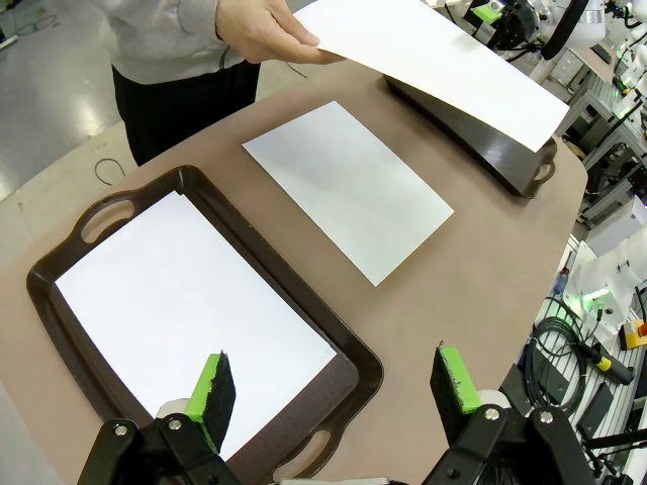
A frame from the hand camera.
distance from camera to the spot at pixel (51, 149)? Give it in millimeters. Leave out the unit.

1426

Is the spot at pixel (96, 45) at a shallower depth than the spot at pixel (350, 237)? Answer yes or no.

no

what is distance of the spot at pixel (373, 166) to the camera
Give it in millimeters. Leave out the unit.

587

